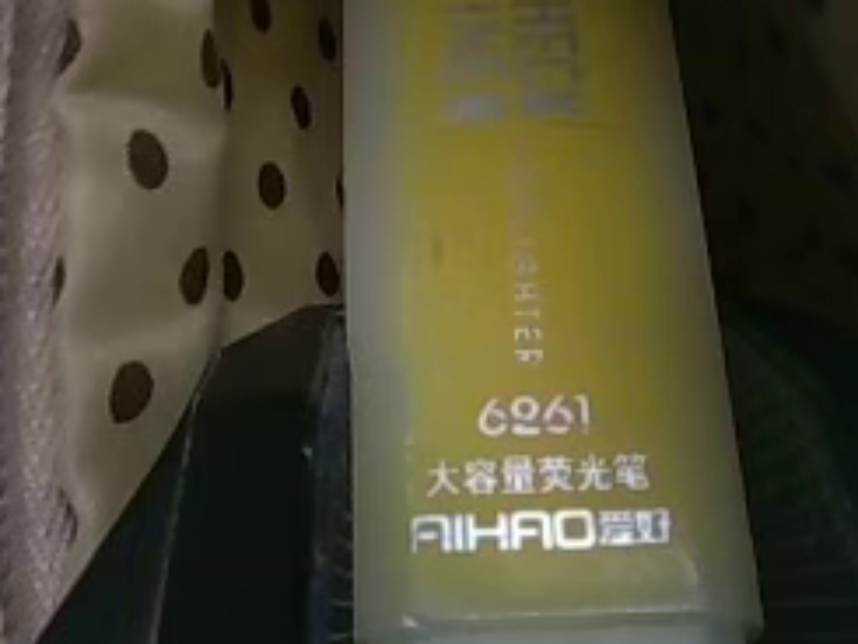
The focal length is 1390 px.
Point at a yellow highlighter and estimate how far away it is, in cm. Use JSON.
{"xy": [530, 204], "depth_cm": 8.9}
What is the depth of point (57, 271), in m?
0.083
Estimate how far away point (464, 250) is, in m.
0.088
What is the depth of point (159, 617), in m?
0.065
